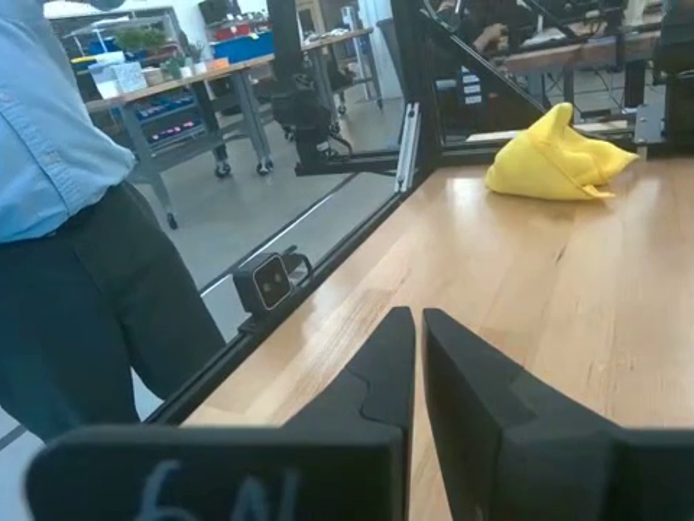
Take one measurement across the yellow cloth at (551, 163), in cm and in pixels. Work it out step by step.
True size ≈ 12.0 cm
Edges: (516, 136), (595, 197)
Size in pixels = √((595 - 516)² + (197 - 136)²) = 100 px
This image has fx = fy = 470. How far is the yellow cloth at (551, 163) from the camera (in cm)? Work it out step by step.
Depth = focal length × true size / size in pixels = 470 × 12.0 / 100 = 56.4 cm
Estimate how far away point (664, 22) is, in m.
0.575
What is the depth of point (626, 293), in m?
0.384
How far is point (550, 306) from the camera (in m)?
0.390
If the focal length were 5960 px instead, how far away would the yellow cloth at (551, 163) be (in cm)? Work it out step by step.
Depth = focal length × true size / size in pixels = 5960 × 12.0 / 100 = 715.2 cm
